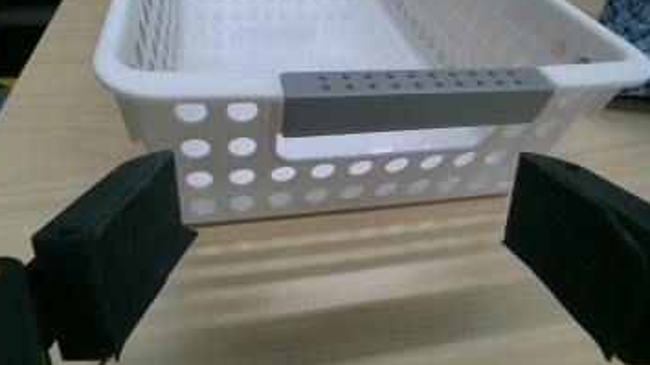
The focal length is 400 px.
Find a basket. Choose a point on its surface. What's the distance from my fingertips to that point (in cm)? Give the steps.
Where the fingertips would meet: at (342, 178), depth ≈ 11.4 cm
Basket: at (360, 52), depth ≈ 26.3 cm
Forward = object depth − fingertip depth = 26.3 − 11.4 = 14.9 cm
Right of the fingertips ≈ 2.5 cm
Down from the fingertips ≈ -7.4 cm
Distance = √(forward² + right² + down²) = √(14.9² + 2.5² + (-7.4)²) = 16.8 cm
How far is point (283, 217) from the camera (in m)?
0.161
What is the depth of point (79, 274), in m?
0.062
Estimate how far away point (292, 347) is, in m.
0.125
